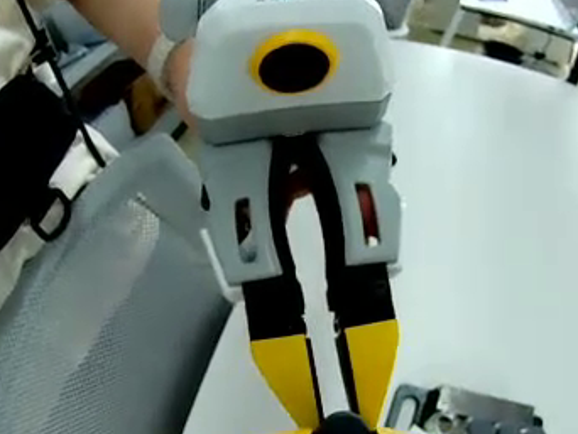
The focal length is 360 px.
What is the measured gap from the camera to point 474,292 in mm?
308

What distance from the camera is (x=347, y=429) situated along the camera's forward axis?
10.9 cm

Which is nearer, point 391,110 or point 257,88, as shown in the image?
point 257,88

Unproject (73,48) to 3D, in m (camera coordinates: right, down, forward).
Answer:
(-0.868, -0.691, 1.128)

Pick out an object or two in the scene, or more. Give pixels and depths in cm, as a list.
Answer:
- stopper (340, 433): 10.9 cm
- vise (480, 429): 18.3 cm

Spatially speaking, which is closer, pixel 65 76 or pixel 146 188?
pixel 146 188

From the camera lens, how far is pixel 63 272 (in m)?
0.24

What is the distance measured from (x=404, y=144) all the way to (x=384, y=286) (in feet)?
1.20

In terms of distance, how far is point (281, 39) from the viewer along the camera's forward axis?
10.0cm

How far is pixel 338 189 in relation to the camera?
14.4 cm

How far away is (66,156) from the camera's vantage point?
0.808 ft

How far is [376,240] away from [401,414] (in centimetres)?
19.0

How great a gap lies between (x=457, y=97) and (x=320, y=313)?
43.2cm

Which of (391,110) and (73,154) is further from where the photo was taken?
(391,110)

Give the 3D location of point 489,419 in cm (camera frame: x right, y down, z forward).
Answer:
(13.9, 14.0, 19.3)

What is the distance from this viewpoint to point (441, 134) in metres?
0.46

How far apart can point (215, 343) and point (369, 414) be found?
0.859 ft

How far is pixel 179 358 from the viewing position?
32.0cm
